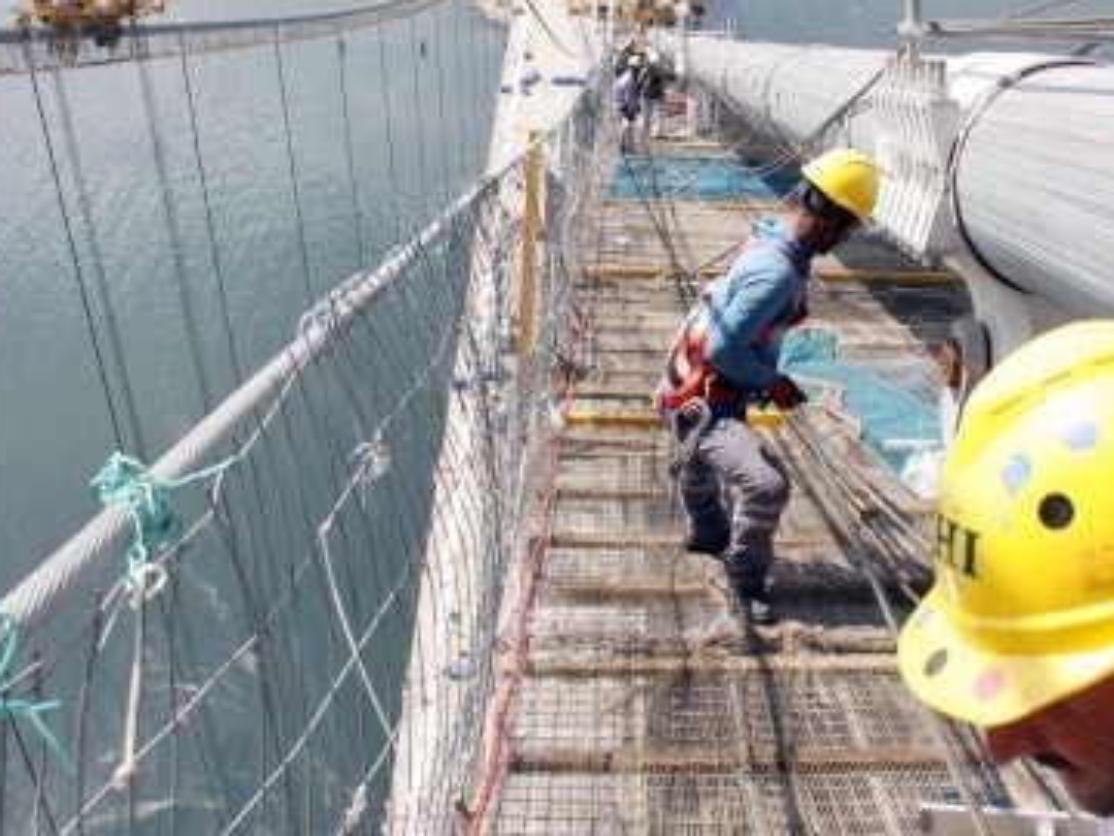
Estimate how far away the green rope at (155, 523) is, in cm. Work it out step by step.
Edge pixels: (90, 486), (220, 486)
Physical size: about 18.3 cm
Size in the image = 220 - 90 = 130 px
Focal length: about 1180 px
Distance = focal length * physical size / size in the image = 1180 * 18.3 / 130 = 166.1 cm
